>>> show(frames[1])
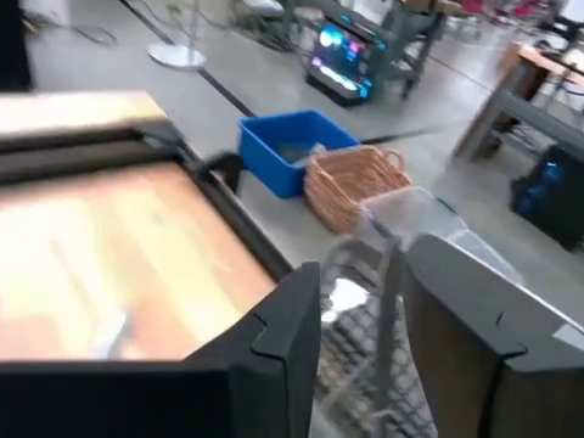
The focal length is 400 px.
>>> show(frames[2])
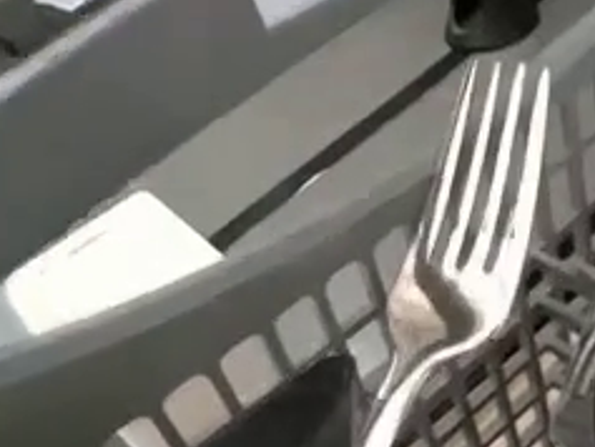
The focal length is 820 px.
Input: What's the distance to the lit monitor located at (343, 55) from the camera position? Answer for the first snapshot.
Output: 2.91m
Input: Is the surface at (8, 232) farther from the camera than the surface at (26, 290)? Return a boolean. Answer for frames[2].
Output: false
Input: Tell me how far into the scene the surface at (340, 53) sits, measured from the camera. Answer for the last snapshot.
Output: 2.30m
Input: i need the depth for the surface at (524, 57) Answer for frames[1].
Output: 2.36m
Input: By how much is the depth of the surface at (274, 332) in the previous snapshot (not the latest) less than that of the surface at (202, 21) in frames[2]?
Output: 0.06m
